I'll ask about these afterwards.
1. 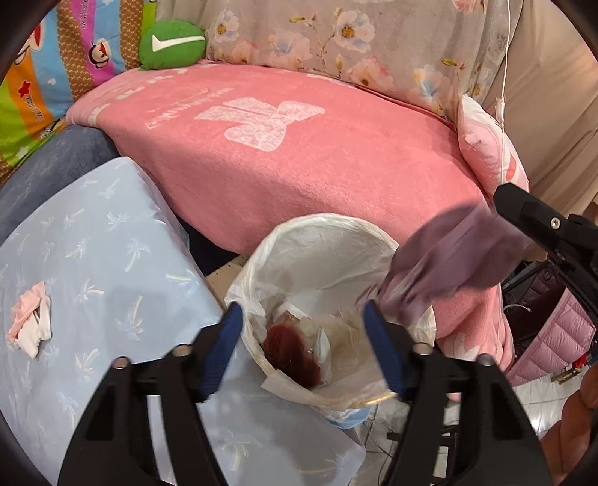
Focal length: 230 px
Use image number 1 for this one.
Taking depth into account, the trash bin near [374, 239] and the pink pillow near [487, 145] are 40.6cm apart.
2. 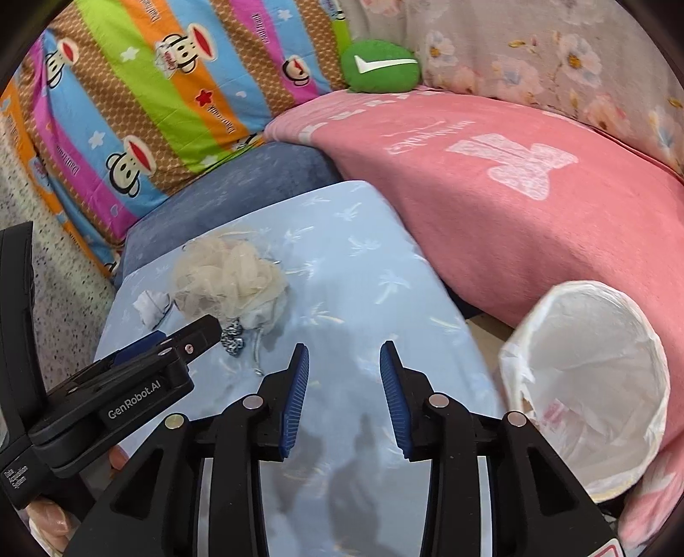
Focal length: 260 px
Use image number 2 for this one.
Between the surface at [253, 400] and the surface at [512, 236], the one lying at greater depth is the surface at [512, 236].
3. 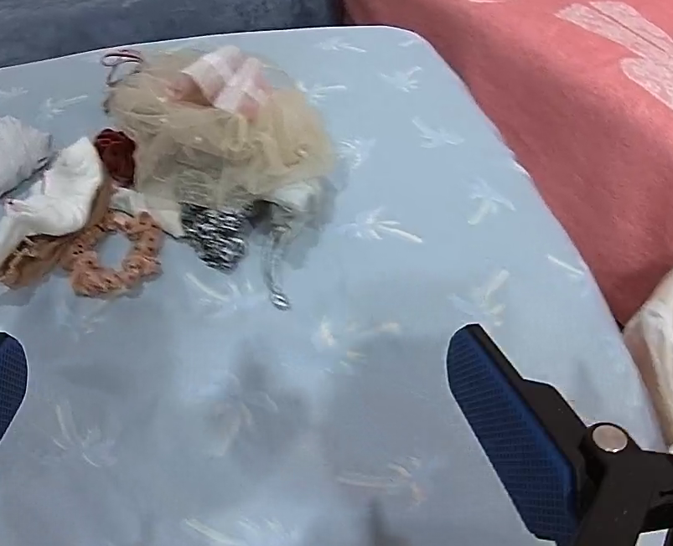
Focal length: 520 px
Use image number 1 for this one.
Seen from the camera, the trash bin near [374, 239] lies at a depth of 32.4cm.
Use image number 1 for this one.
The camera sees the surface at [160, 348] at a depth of 19.4cm.
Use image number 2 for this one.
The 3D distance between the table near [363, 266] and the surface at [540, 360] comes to 32.6cm.
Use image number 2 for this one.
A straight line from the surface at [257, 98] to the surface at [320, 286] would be 90.9cm long.
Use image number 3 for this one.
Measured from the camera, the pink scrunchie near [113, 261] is 32.8cm away.
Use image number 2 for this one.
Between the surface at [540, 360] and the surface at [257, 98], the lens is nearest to the surface at [540, 360].
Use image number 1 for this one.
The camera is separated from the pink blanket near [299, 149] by 37.6cm.
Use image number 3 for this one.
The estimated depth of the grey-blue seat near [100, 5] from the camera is 60.0cm.
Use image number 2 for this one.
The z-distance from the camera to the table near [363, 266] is 34.3cm.
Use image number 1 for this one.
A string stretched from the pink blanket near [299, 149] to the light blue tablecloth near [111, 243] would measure 33.8cm.
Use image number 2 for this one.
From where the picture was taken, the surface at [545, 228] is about 27.2cm away.
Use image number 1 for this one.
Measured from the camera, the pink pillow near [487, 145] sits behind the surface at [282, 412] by 19.3cm.
